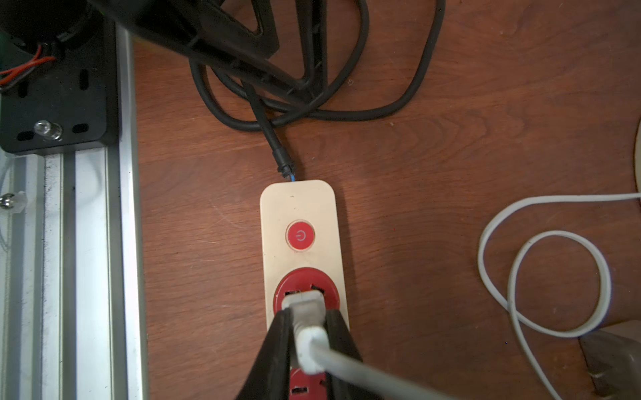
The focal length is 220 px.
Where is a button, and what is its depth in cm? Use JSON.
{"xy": [300, 235], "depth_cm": 12.8}
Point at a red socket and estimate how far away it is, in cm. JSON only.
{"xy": [333, 294], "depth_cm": 12.3}
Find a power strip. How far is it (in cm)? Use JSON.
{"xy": [298, 207], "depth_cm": 13.0}
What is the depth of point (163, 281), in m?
0.15
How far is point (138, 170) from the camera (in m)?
0.16
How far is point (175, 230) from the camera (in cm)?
15.4
